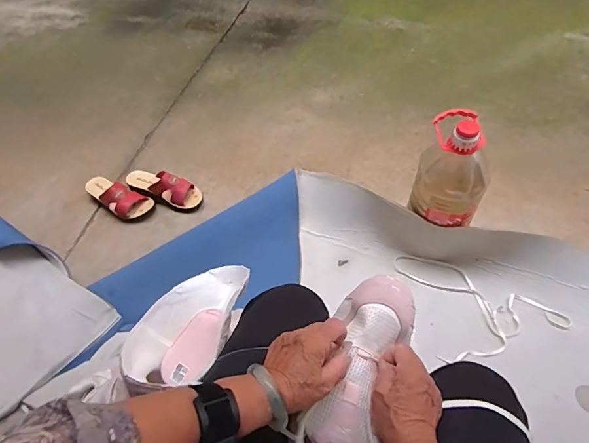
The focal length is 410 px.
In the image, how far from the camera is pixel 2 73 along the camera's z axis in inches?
61.60

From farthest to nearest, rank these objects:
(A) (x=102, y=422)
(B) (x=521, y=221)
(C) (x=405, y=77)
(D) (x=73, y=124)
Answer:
(C) (x=405, y=77) > (D) (x=73, y=124) > (B) (x=521, y=221) > (A) (x=102, y=422)

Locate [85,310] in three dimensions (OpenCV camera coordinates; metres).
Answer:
(-0.487, 0.207, 0.944)

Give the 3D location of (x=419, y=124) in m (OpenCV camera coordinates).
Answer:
(0.400, -0.308, 1.292)

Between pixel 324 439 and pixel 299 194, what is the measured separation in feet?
2.427

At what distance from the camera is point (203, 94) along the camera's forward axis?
1457mm

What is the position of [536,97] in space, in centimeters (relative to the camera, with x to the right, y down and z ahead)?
(82.9, -42.5, 138.9)

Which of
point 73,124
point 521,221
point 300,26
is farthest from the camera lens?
point 300,26

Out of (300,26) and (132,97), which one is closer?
(132,97)

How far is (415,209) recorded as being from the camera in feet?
3.001

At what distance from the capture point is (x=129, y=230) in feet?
3.577

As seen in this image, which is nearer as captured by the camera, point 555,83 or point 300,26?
point 555,83

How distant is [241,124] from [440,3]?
1132 mm

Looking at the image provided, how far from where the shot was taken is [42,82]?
1.474m

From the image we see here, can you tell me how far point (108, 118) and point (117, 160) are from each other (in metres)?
0.191

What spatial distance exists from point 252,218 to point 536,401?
0.720 meters

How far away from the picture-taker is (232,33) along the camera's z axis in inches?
67.42

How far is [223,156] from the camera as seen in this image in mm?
1251

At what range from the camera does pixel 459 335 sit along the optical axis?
2.896ft

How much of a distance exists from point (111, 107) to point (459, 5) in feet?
4.933

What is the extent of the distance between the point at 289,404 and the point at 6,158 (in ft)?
4.209

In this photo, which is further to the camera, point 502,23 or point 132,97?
point 502,23

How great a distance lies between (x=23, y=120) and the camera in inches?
52.83
